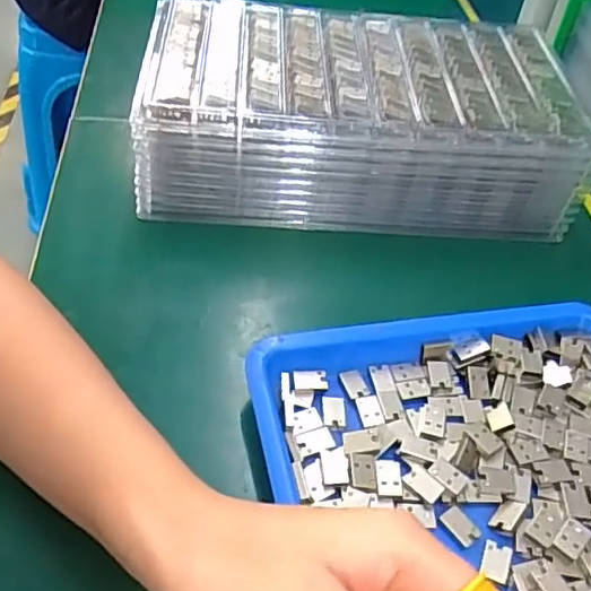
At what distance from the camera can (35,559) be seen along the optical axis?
0.925 feet

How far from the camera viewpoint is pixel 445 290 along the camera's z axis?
1.571 feet

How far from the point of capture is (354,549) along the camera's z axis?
188 mm

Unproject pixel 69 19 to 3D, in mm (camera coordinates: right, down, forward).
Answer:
(-395, -482, 1167)

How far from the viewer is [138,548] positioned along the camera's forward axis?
20.4 cm

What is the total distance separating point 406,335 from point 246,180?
0.15 meters

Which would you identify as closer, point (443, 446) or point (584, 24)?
point (443, 446)

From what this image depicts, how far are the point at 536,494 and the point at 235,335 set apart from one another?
18.0 cm

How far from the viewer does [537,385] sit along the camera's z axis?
0.35m

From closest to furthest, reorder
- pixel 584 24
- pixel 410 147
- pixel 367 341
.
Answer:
pixel 367 341 < pixel 410 147 < pixel 584 24

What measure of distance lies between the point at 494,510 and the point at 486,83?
0.28 meters

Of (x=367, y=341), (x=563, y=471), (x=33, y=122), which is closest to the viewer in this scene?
(x=563, y=471)

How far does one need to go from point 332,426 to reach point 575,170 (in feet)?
0.78

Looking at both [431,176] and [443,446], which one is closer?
[443,446]

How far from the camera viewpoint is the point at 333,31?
0.49 meters

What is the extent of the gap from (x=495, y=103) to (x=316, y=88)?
11.7 cm

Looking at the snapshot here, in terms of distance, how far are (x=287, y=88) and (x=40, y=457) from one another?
0.914ft

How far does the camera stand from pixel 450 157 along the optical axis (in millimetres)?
418

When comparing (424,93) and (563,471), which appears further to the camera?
(424,93)

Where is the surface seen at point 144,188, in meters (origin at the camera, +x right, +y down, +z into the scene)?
(-0.099, -0.070, 0.433)

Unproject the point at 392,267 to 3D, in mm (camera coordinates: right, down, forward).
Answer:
(70, -20, 473)

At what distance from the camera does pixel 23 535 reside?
0.28 metres

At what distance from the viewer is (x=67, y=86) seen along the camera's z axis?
1293 millimetres
